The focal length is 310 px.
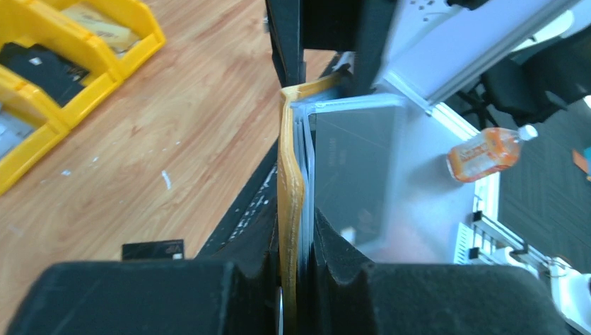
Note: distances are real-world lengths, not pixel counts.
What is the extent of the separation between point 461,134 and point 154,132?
84.0 cm

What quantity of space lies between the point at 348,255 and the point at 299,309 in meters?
0.028

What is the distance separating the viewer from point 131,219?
45.6 cm

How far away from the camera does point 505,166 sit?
2.321 feet

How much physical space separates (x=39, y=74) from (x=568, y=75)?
2.685 meters

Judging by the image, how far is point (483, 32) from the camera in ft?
2.327

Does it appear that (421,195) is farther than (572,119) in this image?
No

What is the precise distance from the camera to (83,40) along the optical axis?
17.96 inches

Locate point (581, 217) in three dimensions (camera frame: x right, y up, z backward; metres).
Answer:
(2.604, -0.457, -2.701)

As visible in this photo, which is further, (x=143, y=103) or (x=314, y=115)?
(x=143, y=103)

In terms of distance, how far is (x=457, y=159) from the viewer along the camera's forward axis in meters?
0.785

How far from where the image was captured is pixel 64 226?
418mm

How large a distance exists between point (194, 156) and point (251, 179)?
0.352 feet

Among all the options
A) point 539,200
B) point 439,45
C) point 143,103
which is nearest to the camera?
point 143,103

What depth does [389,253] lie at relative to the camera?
62.3 centimetres

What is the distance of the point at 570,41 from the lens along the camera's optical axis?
2073 mm

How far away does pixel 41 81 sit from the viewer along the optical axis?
0.459 meters

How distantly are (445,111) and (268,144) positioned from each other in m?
0.613

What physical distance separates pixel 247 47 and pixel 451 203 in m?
0.626

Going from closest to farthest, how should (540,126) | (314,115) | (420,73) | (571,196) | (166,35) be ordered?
(314,115), (166,35), (420,73), (571,196), (540,126)

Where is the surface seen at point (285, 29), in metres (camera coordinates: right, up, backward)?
(-0.005, 0.067, -0.150)

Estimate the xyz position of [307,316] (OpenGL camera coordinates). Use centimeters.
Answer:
(0.4, -4.7, -9.6)

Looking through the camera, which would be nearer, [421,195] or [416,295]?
[416,295]
